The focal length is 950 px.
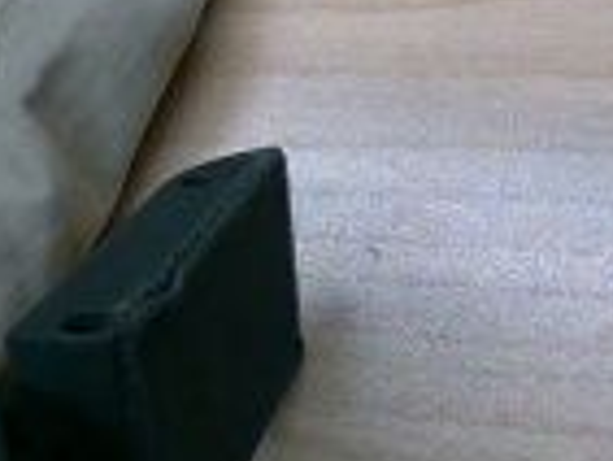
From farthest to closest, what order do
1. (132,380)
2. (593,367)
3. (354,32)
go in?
1. (354,32)
2. (593,367)
3. (132,380)

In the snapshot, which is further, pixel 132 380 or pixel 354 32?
pixel 354 32

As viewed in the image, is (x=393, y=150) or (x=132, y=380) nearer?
(x=132, y=380)

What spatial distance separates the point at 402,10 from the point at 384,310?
42 millimetres

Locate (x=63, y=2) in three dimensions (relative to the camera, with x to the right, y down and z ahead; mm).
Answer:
(-28, -27, 120)

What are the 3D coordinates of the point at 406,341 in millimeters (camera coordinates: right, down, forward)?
(11, 12, 106)

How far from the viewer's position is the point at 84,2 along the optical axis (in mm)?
120

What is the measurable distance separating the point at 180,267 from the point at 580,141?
58 millimetres

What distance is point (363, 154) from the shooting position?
0.117 metres

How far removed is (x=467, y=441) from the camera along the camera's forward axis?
0.100 meters

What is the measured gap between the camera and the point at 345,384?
0.105 m

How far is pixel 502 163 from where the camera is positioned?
113 mm

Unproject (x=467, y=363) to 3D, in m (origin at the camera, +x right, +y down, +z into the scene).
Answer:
(0.018, 0.015, 0.103)

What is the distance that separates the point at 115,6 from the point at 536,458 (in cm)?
7.2

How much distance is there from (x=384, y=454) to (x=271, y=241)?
0.029 meters

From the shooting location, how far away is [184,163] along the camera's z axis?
122 mm

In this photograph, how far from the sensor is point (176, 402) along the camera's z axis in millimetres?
71

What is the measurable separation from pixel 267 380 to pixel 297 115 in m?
0.044

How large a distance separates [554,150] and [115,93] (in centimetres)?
5.2

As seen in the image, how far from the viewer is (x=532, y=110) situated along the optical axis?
0.115 metres

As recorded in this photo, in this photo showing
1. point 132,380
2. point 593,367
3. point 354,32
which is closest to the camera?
point 132,380

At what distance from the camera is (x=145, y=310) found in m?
0.068

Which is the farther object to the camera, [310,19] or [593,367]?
[310,19]
